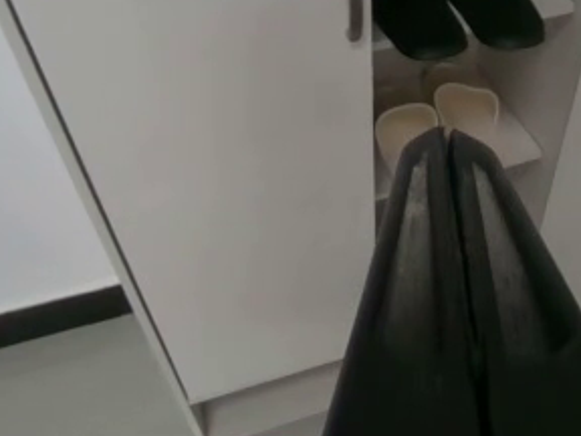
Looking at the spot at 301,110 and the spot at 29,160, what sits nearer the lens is the spot at 301,110.
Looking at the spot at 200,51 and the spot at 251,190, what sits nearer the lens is the spot at 200,51.
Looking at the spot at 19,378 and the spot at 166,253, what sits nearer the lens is the spot at 166,253.
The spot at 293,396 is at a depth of 36.1 in.
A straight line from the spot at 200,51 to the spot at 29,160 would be 17.3 in long.
